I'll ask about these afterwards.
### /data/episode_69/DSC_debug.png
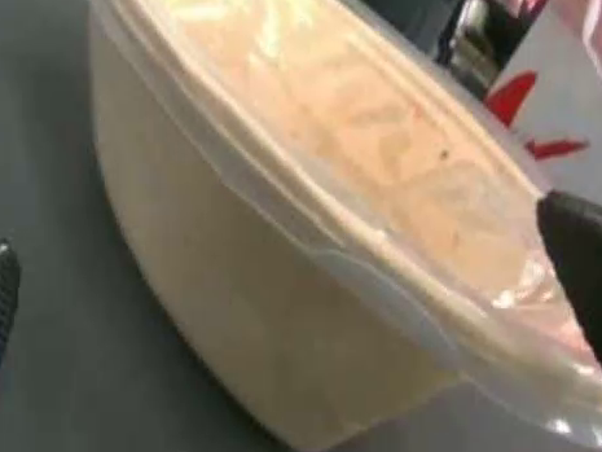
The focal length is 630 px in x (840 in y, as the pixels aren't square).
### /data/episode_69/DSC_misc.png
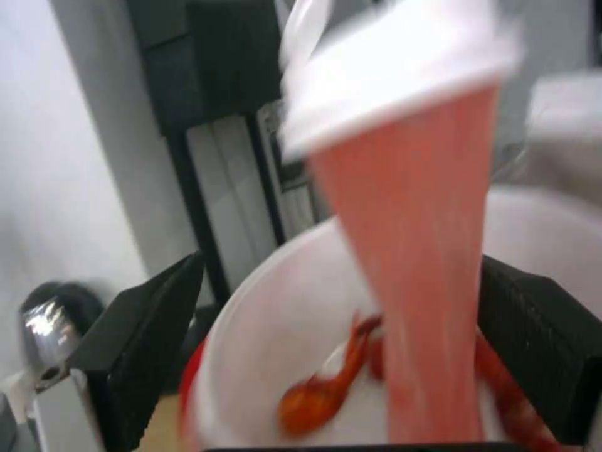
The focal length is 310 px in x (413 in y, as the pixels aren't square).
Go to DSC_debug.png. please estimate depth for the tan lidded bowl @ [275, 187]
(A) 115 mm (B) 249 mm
A
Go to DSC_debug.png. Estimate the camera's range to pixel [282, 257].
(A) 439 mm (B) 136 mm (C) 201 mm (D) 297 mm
B
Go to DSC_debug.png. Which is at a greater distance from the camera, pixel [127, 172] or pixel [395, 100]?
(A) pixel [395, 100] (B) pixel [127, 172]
A
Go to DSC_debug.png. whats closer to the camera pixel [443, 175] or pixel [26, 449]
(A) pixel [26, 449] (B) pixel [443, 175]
A
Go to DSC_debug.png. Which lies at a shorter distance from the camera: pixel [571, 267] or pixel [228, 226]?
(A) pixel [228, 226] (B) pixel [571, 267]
B
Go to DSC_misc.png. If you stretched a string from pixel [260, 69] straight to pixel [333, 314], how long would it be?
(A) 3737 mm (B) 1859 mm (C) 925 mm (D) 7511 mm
C
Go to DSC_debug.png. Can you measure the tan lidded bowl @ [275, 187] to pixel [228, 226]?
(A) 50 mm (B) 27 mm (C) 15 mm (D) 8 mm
B
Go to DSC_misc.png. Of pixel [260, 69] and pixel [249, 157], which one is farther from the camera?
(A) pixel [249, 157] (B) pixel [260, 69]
A
